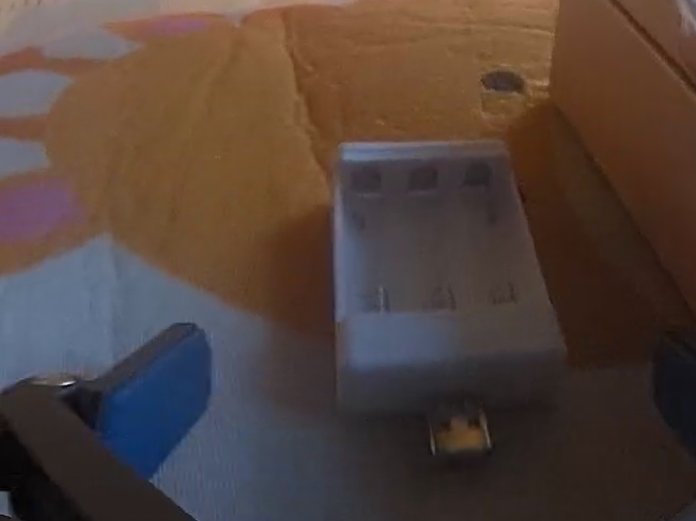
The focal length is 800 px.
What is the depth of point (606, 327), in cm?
18.4
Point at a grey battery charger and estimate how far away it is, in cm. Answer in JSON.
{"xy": [438, 272], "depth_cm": 17.7}
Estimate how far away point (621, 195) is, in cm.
21.8
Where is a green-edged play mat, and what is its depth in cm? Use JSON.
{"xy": [21, 123], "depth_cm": 23.4}
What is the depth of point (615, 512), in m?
0.144
